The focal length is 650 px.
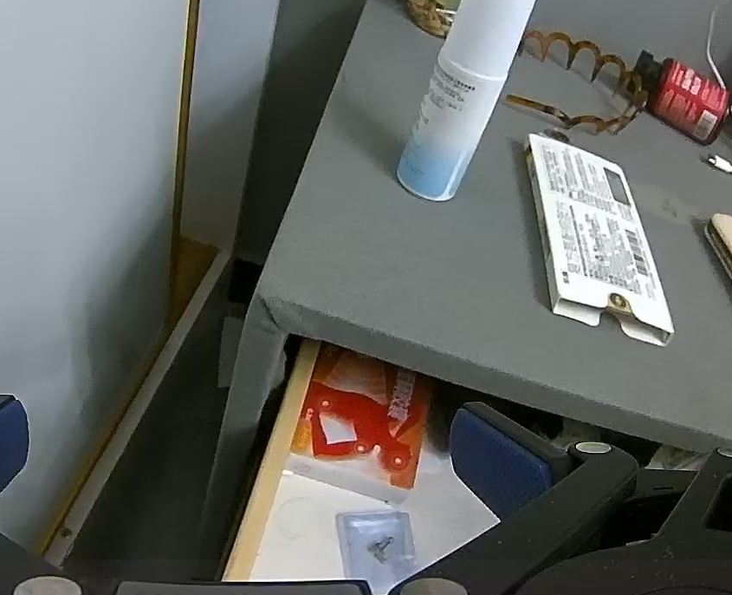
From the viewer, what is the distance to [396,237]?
31.4 cm

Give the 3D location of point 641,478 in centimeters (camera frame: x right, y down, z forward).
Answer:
(4.8, 3.0, 9.7)

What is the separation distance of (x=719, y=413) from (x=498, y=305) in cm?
14.2

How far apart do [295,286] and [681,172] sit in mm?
353

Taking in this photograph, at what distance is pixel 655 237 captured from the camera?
1.213 ft

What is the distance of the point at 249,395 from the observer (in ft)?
1.078

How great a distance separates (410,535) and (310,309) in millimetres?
158

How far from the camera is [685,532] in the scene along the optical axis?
0.240ft

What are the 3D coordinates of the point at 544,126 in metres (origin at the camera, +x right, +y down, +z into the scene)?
(0.135, -0.121, 0.438)

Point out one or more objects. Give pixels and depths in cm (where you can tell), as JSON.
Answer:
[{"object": "drawer", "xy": [262, 469]}, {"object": "red packet", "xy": [363, 421], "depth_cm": 37.9}]

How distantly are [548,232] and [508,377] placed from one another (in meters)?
0.093

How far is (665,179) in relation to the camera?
435 millimetres

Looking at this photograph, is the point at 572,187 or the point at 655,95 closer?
the point at 572,187

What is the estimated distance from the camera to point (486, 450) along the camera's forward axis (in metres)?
0.123

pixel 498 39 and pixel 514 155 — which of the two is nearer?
pixel 498 39

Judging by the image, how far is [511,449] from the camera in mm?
116

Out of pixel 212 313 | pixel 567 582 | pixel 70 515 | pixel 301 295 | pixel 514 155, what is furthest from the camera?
pixel 212 313

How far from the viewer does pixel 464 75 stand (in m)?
0.300
